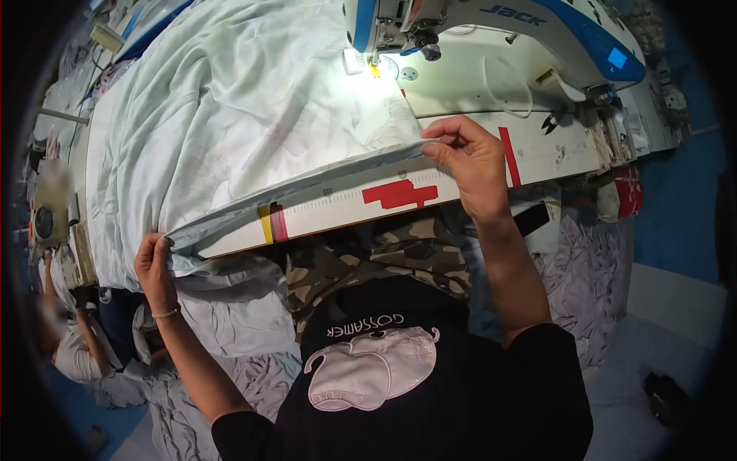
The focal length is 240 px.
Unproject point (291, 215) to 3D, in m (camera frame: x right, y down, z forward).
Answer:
(-0.110, -0.016, 0.298)

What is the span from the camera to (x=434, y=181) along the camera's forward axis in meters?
0.303

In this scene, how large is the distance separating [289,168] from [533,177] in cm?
36.9

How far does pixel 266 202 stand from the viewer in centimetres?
24.8

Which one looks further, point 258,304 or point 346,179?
point 258,304

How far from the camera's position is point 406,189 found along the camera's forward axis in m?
0.302

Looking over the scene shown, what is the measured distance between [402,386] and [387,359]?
37 mm

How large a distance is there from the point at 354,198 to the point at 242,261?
236 mm

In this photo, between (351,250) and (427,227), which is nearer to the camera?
(427,227)

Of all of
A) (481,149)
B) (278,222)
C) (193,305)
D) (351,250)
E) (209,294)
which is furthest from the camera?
(193,305)

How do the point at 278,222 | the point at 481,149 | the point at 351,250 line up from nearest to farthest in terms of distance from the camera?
1. the point at 481,149
2. the point at 278,222
3. the point at 351,250

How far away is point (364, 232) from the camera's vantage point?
0.537 metres

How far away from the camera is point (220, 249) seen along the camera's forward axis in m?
0.295

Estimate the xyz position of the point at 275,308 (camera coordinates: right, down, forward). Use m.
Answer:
(-0.288, 0.232, 0.615)

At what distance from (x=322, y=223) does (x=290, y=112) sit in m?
0.153

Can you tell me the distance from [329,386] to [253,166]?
27.6 centimetres

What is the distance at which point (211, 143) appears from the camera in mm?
273

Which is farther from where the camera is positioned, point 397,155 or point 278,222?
point 278,222

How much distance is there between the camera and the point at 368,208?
0.301 metres

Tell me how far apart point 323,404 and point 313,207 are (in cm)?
23.3

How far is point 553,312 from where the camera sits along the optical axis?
1.011 meters

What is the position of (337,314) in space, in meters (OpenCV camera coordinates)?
(-0.060, 0.138, 0.359)

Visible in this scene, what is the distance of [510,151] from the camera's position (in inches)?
12.01
